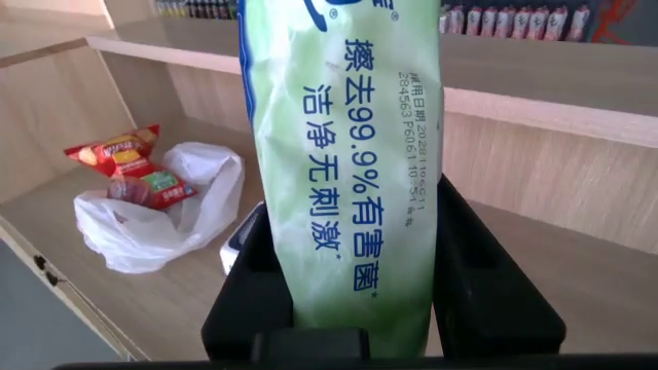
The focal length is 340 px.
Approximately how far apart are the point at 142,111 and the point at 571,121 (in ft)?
3.015

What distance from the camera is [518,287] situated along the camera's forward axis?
7.2 centimetres

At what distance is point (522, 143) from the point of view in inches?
17.27

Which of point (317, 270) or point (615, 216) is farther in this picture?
point (615, 216)

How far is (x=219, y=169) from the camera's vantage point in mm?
595

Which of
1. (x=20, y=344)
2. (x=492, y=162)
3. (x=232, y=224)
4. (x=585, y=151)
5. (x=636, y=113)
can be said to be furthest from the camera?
(x=20, y=344)

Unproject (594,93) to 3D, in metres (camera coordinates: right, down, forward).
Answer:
(0.249, -0.085, 0.312)

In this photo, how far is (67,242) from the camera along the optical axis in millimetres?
581

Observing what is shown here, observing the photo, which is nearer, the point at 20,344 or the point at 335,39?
the point at 335,39

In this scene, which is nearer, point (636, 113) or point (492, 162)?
point (636, 113)

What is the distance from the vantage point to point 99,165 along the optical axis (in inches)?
24.03

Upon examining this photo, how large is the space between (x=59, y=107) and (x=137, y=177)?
34.4cm

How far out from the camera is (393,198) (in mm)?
73

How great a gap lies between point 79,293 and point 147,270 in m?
0.099

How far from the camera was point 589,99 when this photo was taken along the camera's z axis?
30.2 cm

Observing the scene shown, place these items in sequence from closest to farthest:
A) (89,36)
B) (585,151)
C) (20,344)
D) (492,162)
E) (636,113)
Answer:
(636,113), (585,151), (492,162), (89,36), (20,344)

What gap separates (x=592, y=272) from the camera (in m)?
0.427

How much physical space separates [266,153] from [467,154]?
0.480m

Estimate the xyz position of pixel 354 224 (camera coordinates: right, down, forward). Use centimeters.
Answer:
(0.6, 0.9, 7.3)

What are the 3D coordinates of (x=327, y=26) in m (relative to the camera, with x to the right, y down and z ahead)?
(0.000, -0.031, 0.065)

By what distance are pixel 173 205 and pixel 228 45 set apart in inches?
12.19

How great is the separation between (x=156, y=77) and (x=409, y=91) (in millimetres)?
961

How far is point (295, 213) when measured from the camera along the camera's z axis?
7.4 centimetres
